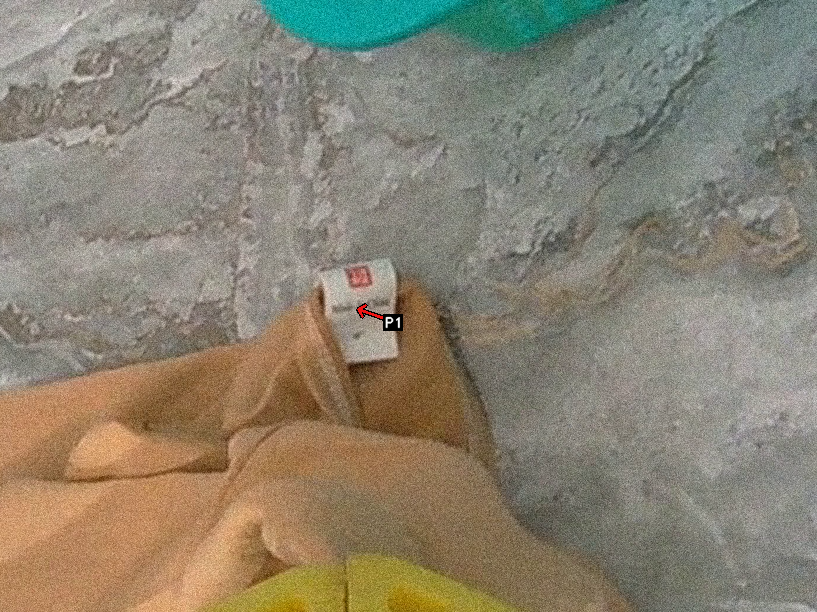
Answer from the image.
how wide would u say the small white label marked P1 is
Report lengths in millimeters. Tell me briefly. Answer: Looks like 23 mm.
